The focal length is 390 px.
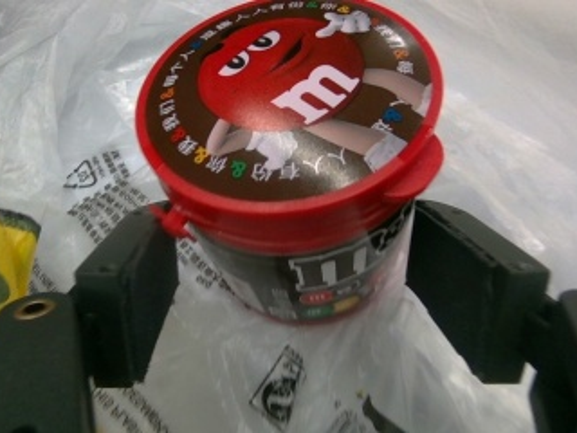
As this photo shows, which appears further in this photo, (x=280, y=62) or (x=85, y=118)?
(x=85, y=118)

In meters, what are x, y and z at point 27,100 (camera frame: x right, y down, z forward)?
(-0.112, -0.050, 0.162)

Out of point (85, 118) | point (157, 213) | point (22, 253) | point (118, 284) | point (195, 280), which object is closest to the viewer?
point (118, 284)

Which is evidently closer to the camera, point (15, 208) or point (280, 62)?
point (280, 62)

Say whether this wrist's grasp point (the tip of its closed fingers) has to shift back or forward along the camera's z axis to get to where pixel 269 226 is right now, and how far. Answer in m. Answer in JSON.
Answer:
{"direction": "back", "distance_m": 0.041}

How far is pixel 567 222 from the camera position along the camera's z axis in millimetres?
139

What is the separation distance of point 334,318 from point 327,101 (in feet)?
0.232

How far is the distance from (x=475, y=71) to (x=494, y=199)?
6.9 centimetres

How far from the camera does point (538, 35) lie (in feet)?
0.608

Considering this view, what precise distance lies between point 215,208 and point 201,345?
0.075 m

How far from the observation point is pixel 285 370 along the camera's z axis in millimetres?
123

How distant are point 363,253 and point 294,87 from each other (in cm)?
3.8

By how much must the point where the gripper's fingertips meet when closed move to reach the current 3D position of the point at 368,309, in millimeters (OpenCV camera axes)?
(22, 24, 16)

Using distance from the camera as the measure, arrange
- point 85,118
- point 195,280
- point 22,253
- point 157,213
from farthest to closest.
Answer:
point 85,118
point 195,280
point 22,253
point 157,213

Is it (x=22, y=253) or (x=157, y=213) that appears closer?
(x=157, y=213)

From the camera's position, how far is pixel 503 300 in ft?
0.227

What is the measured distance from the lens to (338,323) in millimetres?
126

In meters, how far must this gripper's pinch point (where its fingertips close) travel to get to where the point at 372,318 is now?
0.040

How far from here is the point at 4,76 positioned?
16.5cm

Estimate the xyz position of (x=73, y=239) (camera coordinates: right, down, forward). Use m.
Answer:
(-0.085, 0.009, 0.151)

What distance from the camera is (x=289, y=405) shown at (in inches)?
4.67

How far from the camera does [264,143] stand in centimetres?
7.2

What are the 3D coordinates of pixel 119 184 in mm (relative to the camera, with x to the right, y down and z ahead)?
(-71, -13, 163)

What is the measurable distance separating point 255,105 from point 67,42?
153 millimetres

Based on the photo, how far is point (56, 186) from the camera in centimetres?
16.1

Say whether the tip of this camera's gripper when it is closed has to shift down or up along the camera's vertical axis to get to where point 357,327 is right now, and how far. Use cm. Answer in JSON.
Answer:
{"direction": "down", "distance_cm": 2.9}

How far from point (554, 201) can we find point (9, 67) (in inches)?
8.99
